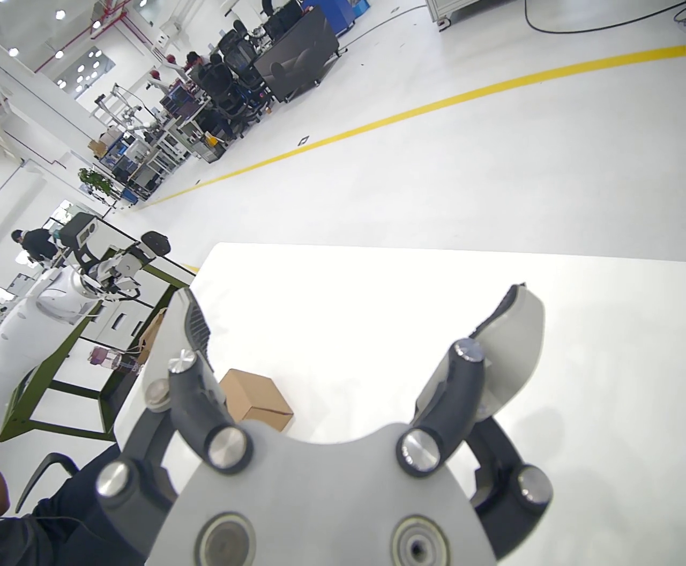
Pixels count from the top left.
Query: I want to know how far the spot at pixel (289, 396) is from the camera. Measure in metres. Tell me briefly.
Result: Its depth is about 0.39 m.
Query: Can you tell if the spot at pixel (282, 176) is more than 1.3 m away from the camera?
Result: yes
Query: what is distance between the spot at pixel (282, 176) and the spot at pixel (563, 57)
Measure in metres. Tell me briefly.
Result: Straight line: 2.21 m.
Query: Is it the spot at pixel (346, 29) or the spot at pixel (563, 57) that's closer to the camera? Tell me briefly.
Result: The spot at pixel (563, 57).
Query: Checking: how far is the spot at pixel (279, 399) from my camera right now in metres? Tell me briefly.
Result: Maybe 0.38 m.
Query: What depth does the camera see the spot at pixel (86, 257) at in metres? Tell me briefly.
Result: Approximately 0.47 m.
Query: Let me know the depth of the spot at pixel (506, 88). Measure in metres. Tell me briefly.
Result: Approximately 1.43 m.
